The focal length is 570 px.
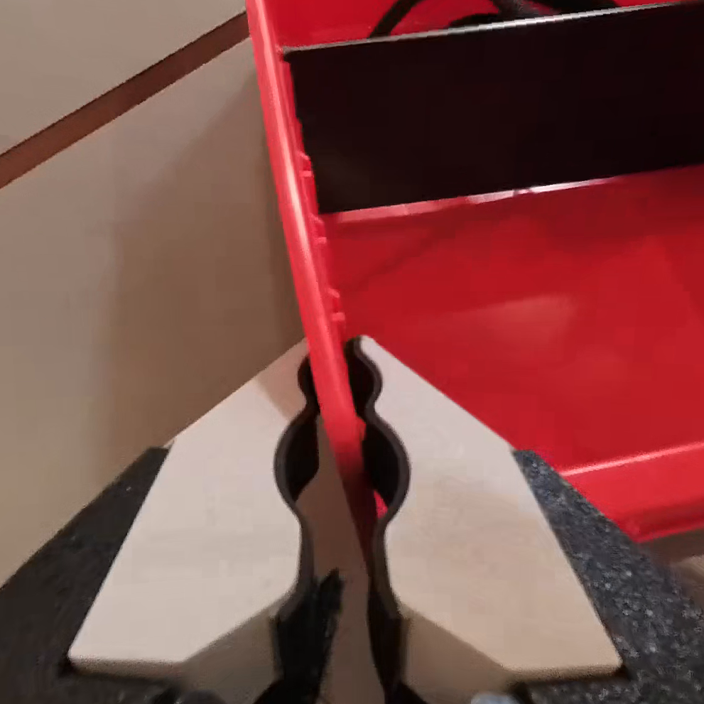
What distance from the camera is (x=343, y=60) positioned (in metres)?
0.183

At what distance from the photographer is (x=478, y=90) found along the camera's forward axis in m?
0.203

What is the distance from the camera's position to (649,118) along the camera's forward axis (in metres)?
0.232

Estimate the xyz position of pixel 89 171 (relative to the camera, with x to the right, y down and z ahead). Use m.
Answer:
(-0.123, -0.082, 0.274)

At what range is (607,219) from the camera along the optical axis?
247 millimetres

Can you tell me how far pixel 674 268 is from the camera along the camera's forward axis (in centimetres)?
23.5

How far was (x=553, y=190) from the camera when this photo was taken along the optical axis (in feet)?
0.838

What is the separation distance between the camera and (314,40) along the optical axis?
30.6 centimetres

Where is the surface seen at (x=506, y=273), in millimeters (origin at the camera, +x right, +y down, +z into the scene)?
(62, -30, 234)

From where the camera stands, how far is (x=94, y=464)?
197mm

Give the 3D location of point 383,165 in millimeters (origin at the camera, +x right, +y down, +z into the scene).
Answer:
(12, -69, 224)

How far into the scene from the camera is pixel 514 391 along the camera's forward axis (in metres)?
0.207
